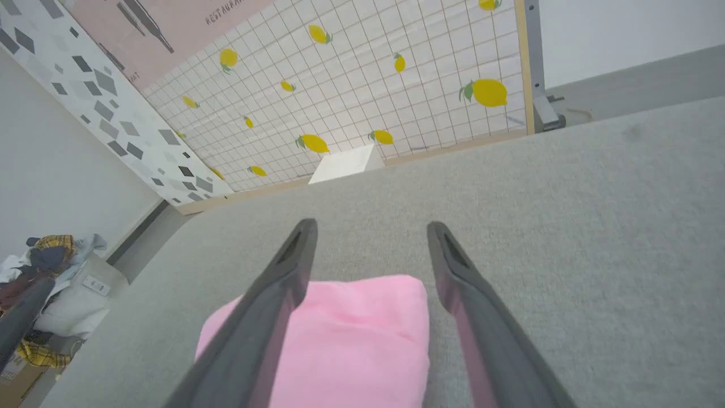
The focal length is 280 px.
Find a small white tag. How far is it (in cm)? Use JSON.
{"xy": [92, 282], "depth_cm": 117.3}
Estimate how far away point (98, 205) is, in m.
1.615
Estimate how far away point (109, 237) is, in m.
1.647
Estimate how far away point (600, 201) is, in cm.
22.0
